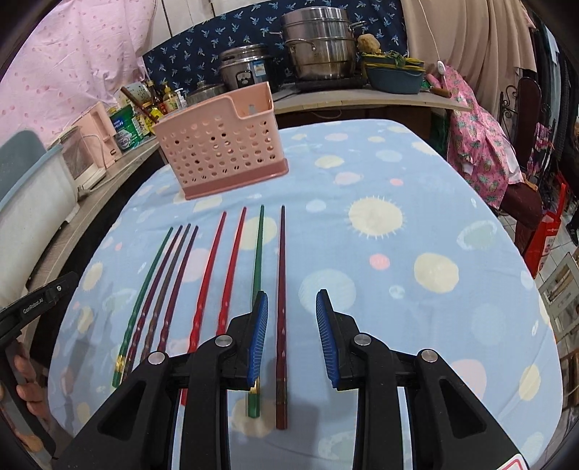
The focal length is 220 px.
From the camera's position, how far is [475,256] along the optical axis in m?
0.17

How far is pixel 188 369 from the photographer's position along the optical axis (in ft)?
0.22

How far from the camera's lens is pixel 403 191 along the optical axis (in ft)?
0.84

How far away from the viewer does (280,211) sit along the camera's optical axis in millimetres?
273

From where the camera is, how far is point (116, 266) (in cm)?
27.6

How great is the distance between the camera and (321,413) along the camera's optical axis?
0.12 metres

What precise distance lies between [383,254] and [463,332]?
4.17 inches

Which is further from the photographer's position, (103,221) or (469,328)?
(103,221)

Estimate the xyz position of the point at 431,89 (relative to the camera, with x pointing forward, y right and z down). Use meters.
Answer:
(0.622, 0.576, -0.632)

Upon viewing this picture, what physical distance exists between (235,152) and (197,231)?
0.13 meters

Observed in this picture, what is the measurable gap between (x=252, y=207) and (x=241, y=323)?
8.63 inches

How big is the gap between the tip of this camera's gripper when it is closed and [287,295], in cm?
6.5

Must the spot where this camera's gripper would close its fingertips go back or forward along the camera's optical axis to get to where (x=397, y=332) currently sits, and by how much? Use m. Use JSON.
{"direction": "forward", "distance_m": 0.019}

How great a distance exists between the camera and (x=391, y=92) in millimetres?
599

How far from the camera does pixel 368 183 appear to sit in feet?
0.92

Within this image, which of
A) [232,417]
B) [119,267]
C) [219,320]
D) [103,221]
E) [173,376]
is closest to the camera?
[173,376]

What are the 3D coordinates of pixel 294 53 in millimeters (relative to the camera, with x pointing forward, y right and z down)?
(623, 11, -718)

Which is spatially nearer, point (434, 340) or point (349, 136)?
point (434, 340)

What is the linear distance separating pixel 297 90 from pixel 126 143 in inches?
29.20

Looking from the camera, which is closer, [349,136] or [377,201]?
[377,201]

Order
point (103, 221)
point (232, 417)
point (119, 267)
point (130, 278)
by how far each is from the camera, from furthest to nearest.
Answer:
point (103, 221), point (119, 267), point (130, 278), point (232, 417)

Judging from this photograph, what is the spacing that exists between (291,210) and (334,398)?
20.9cm

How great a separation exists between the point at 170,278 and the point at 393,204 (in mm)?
277

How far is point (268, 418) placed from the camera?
12.3cm

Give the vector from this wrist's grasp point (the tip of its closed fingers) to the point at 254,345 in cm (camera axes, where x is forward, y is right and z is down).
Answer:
(-5.0, -1.5, 0.3)

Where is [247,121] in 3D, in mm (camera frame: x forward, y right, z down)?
(272, -60, -167)

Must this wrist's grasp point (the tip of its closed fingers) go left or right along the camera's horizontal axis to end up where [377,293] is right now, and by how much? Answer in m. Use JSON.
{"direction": "right", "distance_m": 0.072}
